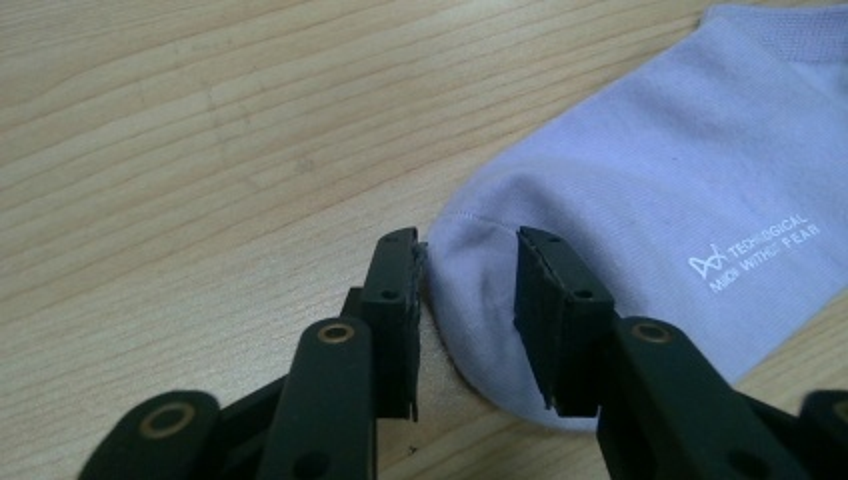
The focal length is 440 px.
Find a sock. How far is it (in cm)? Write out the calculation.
Location: (685, 177)
Endpoints: (591, 98), (767, 353)
Size in pixels = √((767 − 591)² + (353 − 98)²) = 310 px
Physical size ≈ 8.2 cm
Depth = focal length × physical size / size in pixels = 440 × 8.2 / 310 = 11.6 cm
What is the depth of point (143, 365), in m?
0.105
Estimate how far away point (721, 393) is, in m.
0.055
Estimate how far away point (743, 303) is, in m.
0.109
